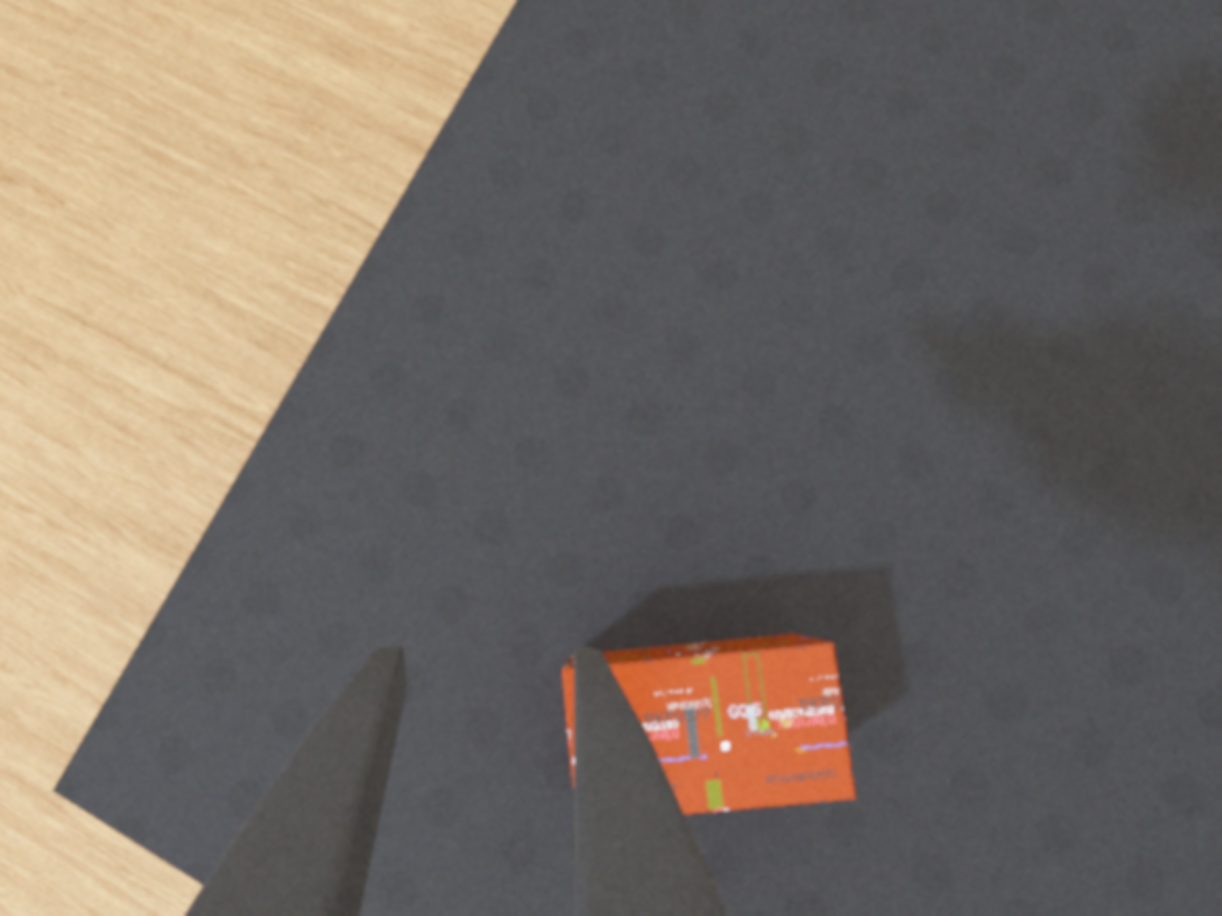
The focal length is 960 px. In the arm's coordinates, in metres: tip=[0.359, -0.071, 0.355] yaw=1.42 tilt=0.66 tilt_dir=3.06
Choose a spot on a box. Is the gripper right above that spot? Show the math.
Box: at (739, 720)
Spot straight below the gripper: (578, 616)
Error right in the picture ~ 0.058 m
Error up in the picture ~ -0.033 m
Picture right, in the arm's axes = (cos(yaw), sin(yaw)) = (cos(1.42), sin(1.42)) = (0.150, 0.989)
Picture up, in the arm's axes = (-sin(yaw), cos(yaw)) = (-0.989, 0.150)
Move = error right * picture right + error up * picture up = 0.058 * (0.150, 0.989) + (-0.033) * (-0.989, 0.150) = (0.041, 0.052) m
New position = tip + move = (0.359, -0.071) + (0.041, 0.052) = (0.400, -0.019) m
Distance to move = sqrt(0.041**2 + 0.052**2) = 0.066 m
Lined up (within 0.02 m)? 0.066 >= 0.02, so no
